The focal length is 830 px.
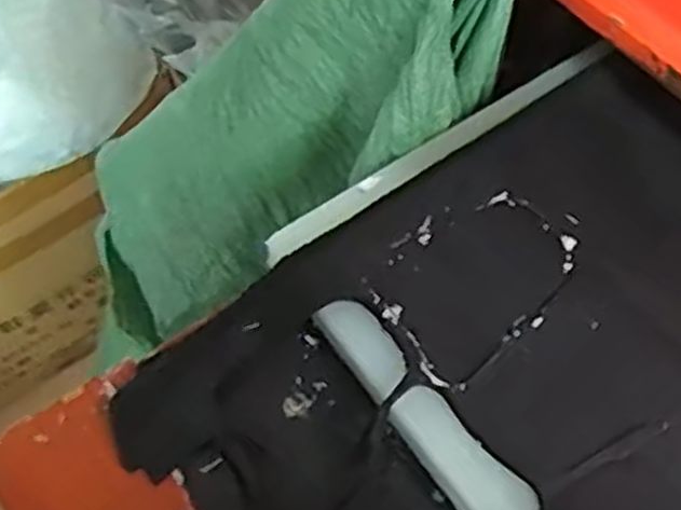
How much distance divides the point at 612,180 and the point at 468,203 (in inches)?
4.22

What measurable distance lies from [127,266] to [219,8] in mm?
572

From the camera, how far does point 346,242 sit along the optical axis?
58.6cm

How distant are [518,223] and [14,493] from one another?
0.375 m

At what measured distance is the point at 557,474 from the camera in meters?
0.506

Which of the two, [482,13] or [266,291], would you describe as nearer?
[266,291]

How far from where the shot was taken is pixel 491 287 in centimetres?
56.9

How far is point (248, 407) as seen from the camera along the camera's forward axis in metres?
0.559

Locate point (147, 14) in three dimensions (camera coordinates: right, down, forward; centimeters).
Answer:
(-28.5, -35.7, 120.8)

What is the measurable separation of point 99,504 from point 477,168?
1.122 feet

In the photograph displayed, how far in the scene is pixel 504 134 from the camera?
0.628 meters

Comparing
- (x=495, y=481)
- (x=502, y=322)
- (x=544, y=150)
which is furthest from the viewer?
(x=544, y=150)

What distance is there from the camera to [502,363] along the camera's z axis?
21.28 inches

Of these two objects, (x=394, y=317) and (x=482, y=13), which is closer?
(x=394, y=317)

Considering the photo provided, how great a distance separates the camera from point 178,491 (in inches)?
20.83

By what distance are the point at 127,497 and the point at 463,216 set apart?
29.1 cm

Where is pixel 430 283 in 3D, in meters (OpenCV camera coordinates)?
(0.063, 0.019, 0.573)

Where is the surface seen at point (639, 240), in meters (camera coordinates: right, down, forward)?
(0.211, -0.010, 0.576)

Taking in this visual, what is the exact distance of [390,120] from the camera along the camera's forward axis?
631 mm

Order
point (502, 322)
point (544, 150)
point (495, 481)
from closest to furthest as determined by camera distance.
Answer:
point (495, 481)
point (502, 322)
point (544, 150)

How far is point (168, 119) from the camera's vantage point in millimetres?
778

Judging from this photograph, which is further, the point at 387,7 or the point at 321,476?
the point at 387,7

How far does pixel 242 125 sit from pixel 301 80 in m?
0.082
